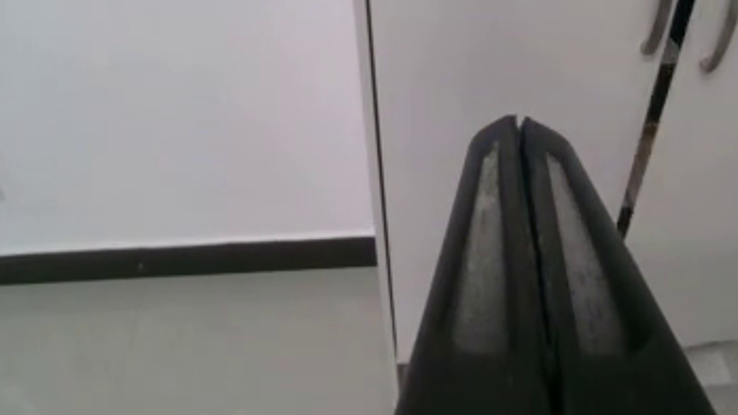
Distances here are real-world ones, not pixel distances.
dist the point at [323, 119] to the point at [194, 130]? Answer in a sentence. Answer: The actual distance between the point at [323, 119] and the point at [194, 130] is close to 16.3 cm.
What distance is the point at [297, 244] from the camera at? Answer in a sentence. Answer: The distance from the camera to the point at [297, 244] is 107.2 cm.
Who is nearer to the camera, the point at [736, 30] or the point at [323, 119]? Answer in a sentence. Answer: Of the point at [736, 30] and the point at [323, 119], the shallower in depth is the point at [736, 30].
